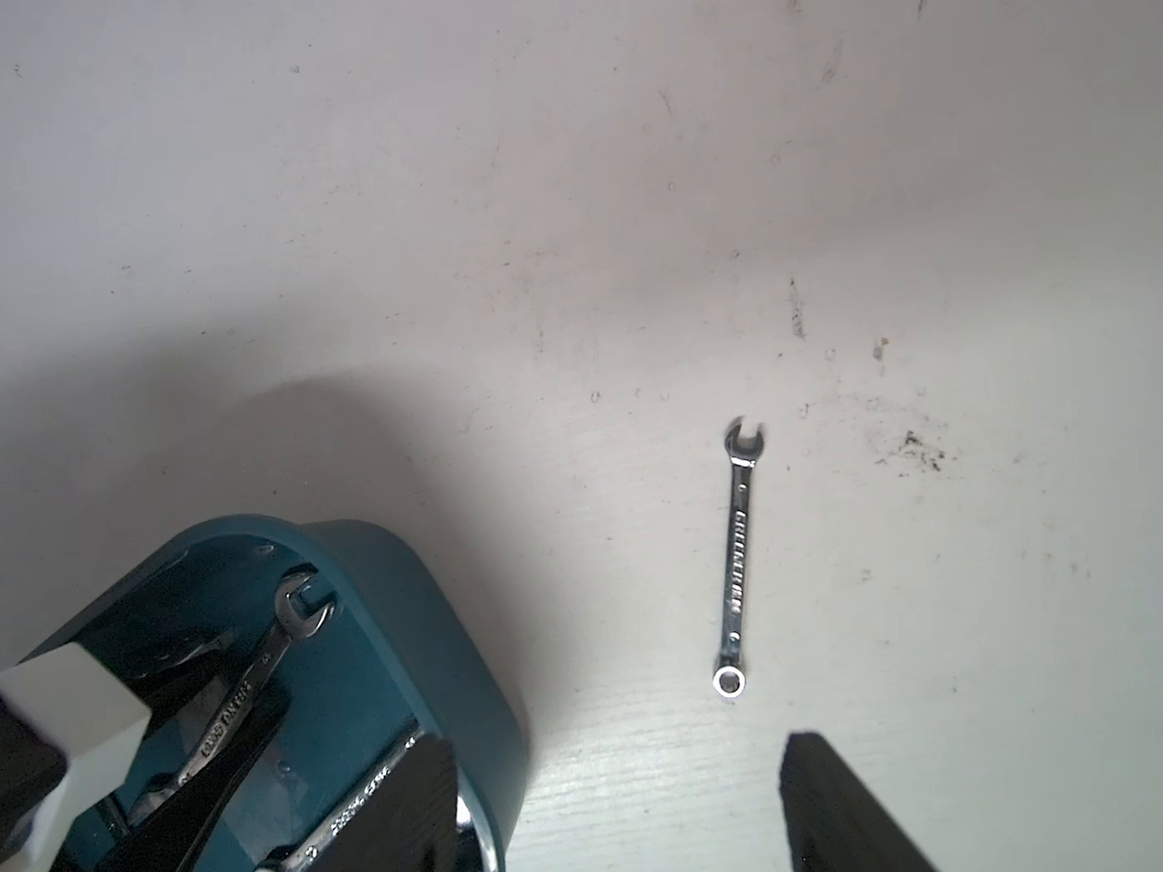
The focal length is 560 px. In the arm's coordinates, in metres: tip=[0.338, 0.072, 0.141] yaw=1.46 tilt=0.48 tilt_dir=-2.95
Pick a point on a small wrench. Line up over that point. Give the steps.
Small wrench: at (735, 561)
Where the gripper would land: (669, 575)
Gap right in the picture ≈ 0.025 m
Gap up in the picture ≈ 0.007 m
Picture right, in the arm's axes = (cos(yaw), sin(yaw)) = (cos(1.46), sin(1.46)) = (0.111, 0.994)
Picture up, in the arm's axes = (-sin(yaw), cos(yaw)) = (-0.994, 0.111)
Move = gap right × picture right + gap up × picture up = 0.025 × (0.111, 0.994) + 0.007 × (-0.994, 0.111) = (-0.004, 0.026) m
Goal = tip + move = (0.338, 0.072) + (-0.004, 0.026) = (0.334, 0.098) m
Length of the move = √((-0.004)² + 0.026²) = 0.026 m
Lined up to begin with (within 0.02 m)? 0.026 ≥ 0.02, so no
